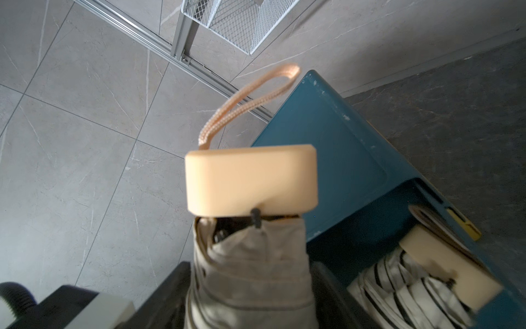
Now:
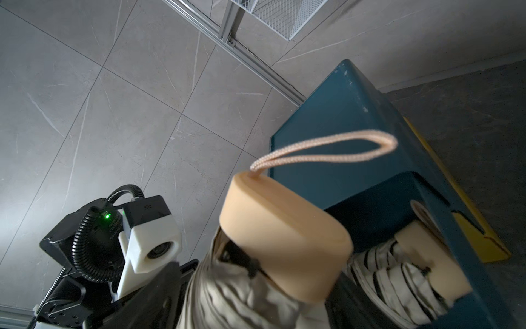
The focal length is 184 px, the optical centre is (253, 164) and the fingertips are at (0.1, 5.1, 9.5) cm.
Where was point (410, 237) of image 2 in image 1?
[422, 247]
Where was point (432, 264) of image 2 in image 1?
[456, 275]
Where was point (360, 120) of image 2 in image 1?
[343, 128]
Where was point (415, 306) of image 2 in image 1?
[447, 325]
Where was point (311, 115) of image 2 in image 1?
[286, 127]
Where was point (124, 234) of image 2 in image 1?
out of view
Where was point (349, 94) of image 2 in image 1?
[324, 103]
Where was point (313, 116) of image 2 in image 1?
[288, 128]
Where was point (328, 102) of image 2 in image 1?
[302, 113]
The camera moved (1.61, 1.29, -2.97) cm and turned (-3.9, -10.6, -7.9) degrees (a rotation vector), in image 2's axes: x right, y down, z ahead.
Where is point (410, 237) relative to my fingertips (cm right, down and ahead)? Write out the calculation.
Same point in image 1: (422, 247)
Lens distortion: small
Corrected for the turn = (422, 247) rotated by (3.9, 10.6, 7.9) degrees = (474, 277)
Parallax in x = 474 − 410 = 64 px
Pixels from centre = 474 − 253 = 221 px
Depth = (focal length × move right − pixels from centre × move ahead) ÷ parallax = (184 × 1.61 − 221 × (-2.97)) ÷ 64 = (296.24 − (-656.37)) ÷ 64 = 952.61 ÷ 64 = 14.9 cm
Right of the camera ≈ 12.8 cm
Down from the camera ≈ 5.5 cm
Offset = (right, down, depth) − fingertips = (12.8, 5.5, 14.9) − (0.1, 5.1, 9.5) = (12.7, 0.4, 5.4) cm
Between the fingers? no
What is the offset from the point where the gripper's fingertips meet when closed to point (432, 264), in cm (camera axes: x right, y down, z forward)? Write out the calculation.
Same point in image 1: (456, 275)
Lens distortion: small
Corrected for the turn = (456, 275) rotated by (3.9, 10.6, 7.9) degrees = (515, 319)
Parallax in x = 515 − 432 = 83 px
Pixels from centre = 515 − 253 = 262 px
Depth = (focal length × move right − pixels from centre × move ahead) ÷ parallax = (184 × 1.61 − 262 × (-2.97)) ÷ 83 = (296.24 − (-778.14)) ÷ 83 = 1074.38 ÷ 83 = 12.9 cm
Right of the camera ≈ 12.6 cm
Down from the camera ≈ 6.5 cm
Offset = (right, down, depth) − fingertips = (12.6, 6.5, 12.9) − (0.1, 5.1, 9.5) = (12.5, 1.4, 3.4) cm
Between the fingers? no
